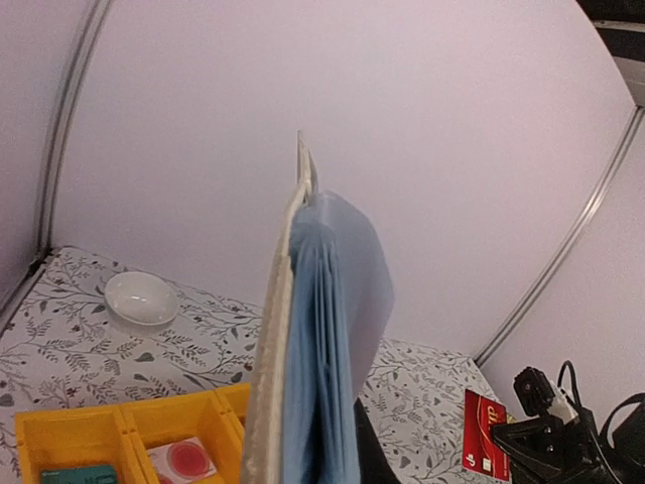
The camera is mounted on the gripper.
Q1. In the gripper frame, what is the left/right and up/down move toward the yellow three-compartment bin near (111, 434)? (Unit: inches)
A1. Left by 9.0 in, down by 9.1 in.

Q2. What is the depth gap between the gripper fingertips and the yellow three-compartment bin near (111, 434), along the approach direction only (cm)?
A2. Approx. 10.3 cm.

